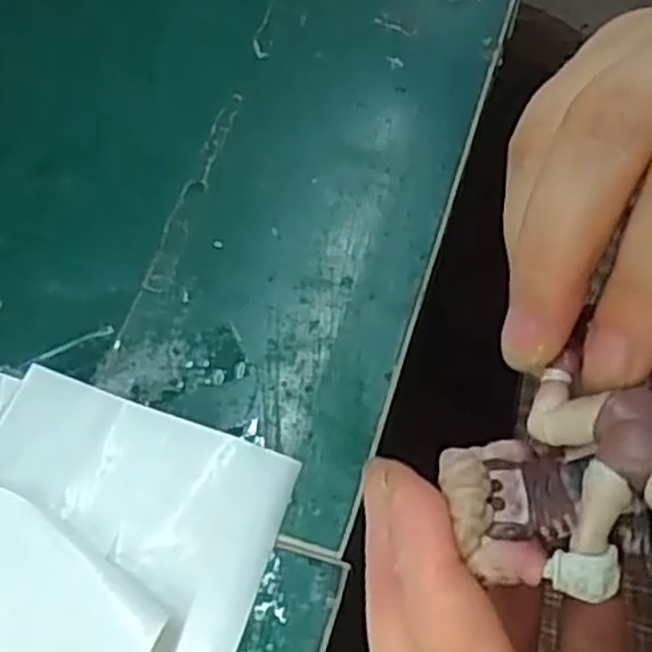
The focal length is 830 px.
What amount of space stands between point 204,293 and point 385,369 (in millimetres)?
65

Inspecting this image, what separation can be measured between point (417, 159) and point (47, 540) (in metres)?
0.168

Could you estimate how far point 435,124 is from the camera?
0.297 meters

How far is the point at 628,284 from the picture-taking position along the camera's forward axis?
0.153 metres

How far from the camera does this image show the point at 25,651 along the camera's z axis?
232mm

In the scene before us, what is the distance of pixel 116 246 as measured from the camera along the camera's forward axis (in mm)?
287

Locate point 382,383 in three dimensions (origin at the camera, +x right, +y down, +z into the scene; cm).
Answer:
(1.8, 1.8, 26.2)

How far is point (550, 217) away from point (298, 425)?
0.126 meters

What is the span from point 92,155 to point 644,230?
216 mm

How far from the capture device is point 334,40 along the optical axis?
31.5cm

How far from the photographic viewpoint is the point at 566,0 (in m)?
1.389

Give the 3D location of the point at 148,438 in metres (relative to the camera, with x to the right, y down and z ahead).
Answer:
(-0.052, 0.033, 0.254)

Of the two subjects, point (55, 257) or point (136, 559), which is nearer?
point (136, 559)

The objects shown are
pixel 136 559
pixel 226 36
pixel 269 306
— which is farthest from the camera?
pixel 226 36

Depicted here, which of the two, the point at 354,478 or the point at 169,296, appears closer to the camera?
the point at 354,478

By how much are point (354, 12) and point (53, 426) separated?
19.0 centimetres

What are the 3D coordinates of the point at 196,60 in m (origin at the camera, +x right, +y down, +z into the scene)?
(-0.049, -0.101, 0.317)

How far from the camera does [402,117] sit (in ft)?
0.981

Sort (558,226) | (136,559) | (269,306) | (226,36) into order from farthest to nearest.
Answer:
(226,36), (269,306), (136,559), (558,226)

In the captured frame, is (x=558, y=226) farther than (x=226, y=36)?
No

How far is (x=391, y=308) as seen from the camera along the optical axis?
27.1cm

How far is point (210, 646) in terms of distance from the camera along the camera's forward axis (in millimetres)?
234

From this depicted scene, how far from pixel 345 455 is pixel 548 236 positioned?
118 mm
